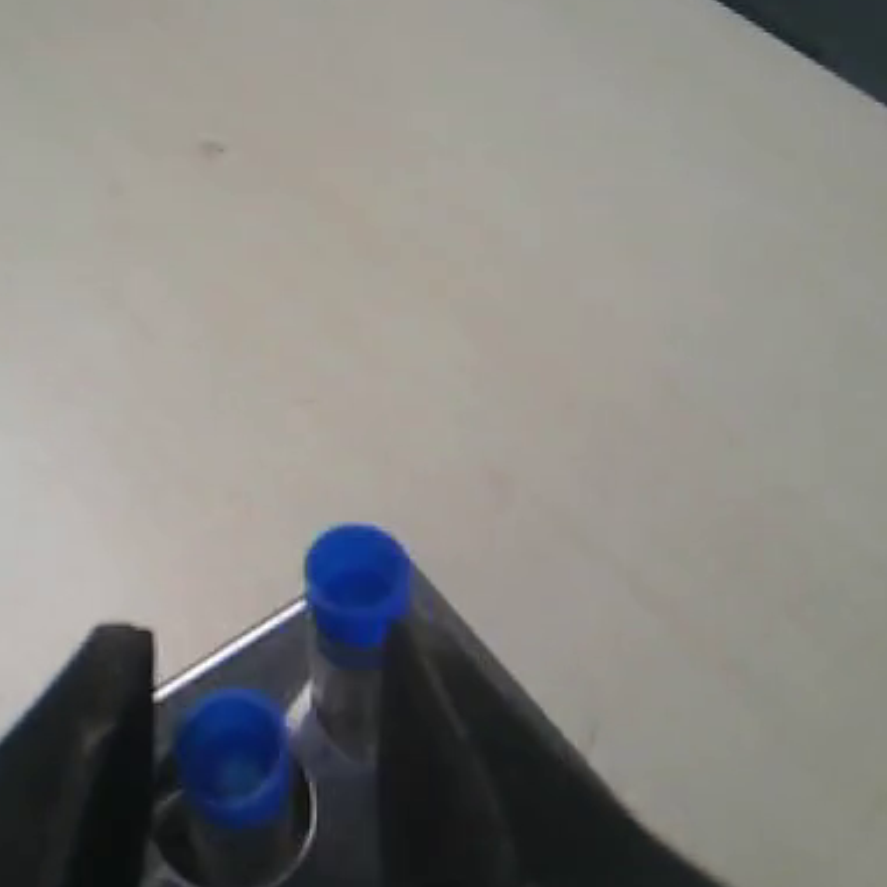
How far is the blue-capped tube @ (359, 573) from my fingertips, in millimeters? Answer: ~18 millimeters
